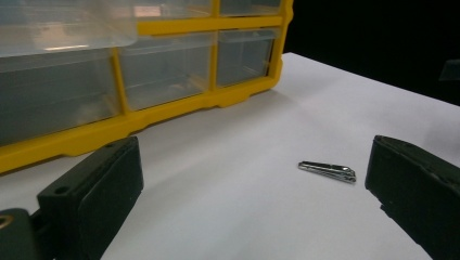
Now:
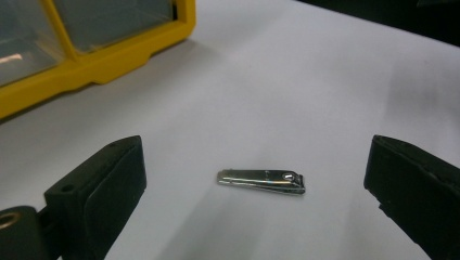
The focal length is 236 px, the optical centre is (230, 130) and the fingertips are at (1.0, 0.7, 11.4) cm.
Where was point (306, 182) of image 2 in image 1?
[356, 175]
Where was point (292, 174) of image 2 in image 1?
[348, 168]
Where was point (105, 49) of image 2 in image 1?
[227, 87]
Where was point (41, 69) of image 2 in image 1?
[192, 94]
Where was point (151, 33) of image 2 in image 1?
[252, 82]
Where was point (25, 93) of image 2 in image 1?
[183, 105]
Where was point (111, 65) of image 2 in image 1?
[229, 97]
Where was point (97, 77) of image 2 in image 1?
[220, 103]
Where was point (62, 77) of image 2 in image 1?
[205, 99]
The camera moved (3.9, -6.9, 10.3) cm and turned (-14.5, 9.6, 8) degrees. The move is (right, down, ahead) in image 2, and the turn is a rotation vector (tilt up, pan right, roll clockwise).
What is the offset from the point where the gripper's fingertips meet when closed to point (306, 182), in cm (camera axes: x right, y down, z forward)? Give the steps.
Same point in image 1: (356, 175)
Lens distortion: small
Without the rotation = (356, 175) rotated by (14.5, -9.6, -8) degrees = (309, 100)
Parallax in y = 100 - 182 = -82 px
Pixels from centre = 100 - 130 = -30 px
Depth = (focal length * move down - pixels from centre * move ahead) / parallax = (236 * (-6.9) - (-30) * 10.3) / (-82) = (-1628.4 - (-309)) / (-82) = -1319.4 / (-82) = 16.1 cm
Right of the camera = (x - centre x) * depth / focal length = (306 - 230) * 16.1 / 236 = 5.2 cm
Down from the camera = (y - centre y) * depth / focal length = (182 - 130) * 16.1 / 236 = 3.5 cm
Offset = (right, down, depth) - fingertips = (5.2, 3.5, 16.1) - (1.0, 0.7, 11.4) = (4.2, 2.8, 4.7) cm
Between the fingers? no
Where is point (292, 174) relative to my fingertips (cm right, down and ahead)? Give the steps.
Same point in image 1: (348, 168)
Lens distortion: small
Without the rotation = (348, 168) rotated by (14.5, -9.6, -8) degrees = (302, 94)
Parallax in y = 94 - 174 = -80 px
Pixels from centre = 94 - 130 = -36 px
Depth = (focal length * move down - pixels from centre * move ahead) / parallax = (236 * (-6.9) - (-36) * 10.3) / (-80) = (-1628.4 - (-370.8)) / (-80) = -1257.6 / (-80) = 15.7 cm
Right of the camera = (x - centre x) * depth / focal length = (292 - 230) * 15.7 / 236 = 4.1 cm
Down from the camera = (y - centre y) * depth / focal length = (174 - 130) * 15.7 / 236 = 2.9 cm
Offset = (right, down, depth) - fingertips = (4.1, 2.9, 15.7) - (1.0, 0.7, 11.4) = (3.1, 2.2, 4.3) cm
Between the fingers? no
